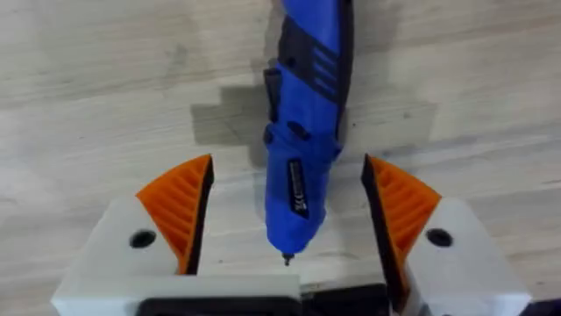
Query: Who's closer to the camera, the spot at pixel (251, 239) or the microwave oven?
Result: not visible
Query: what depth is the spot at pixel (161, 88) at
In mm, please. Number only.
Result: 224
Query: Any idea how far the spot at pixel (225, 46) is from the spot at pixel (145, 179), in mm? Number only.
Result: 128
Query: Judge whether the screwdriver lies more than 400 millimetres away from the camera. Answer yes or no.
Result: no
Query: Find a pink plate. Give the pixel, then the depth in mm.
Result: no pink plate in this image
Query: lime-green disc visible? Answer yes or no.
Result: no
